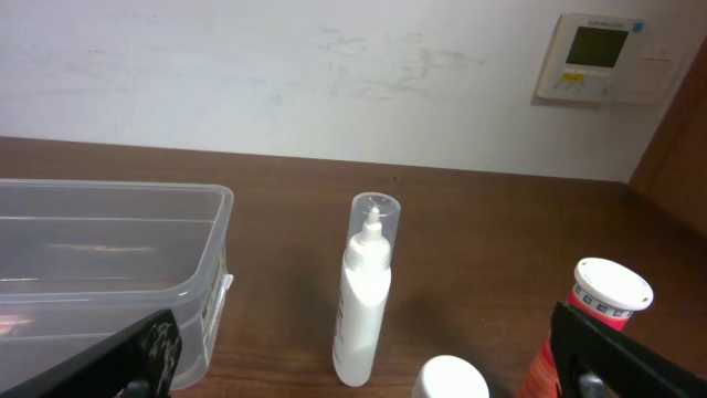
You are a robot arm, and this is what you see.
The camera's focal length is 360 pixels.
Gripper pointing at the small white-capped bottle near (373, 208) with under 50 millimeters of offset from its axis? Yes or no?

yes

Would the hand remain short of the small white-capped bottle near (373, 208) following a 200 millimeters forward move along its axis? Yes or no?

no

